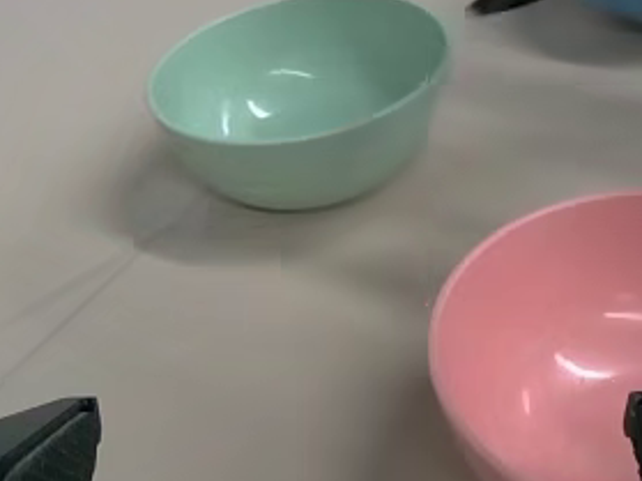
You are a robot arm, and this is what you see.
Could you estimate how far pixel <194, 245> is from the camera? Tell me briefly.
The depth of pixel <194, 245> is 0.367 metres.
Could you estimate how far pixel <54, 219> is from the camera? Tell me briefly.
The depth of pixel <54, 219> is 0.400 metres.
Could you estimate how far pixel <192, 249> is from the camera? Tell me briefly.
The depth of pixel <192, 249> is 0.365 metres.
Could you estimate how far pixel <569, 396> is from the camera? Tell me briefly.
The depth of pixel <569, 396> is 0.272 metres.
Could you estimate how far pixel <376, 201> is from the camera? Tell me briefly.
The depth of pixel <376, 201> is 0.371 metres.
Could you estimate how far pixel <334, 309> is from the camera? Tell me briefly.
The depth of pixel <334, 309> is 0.323 metres.
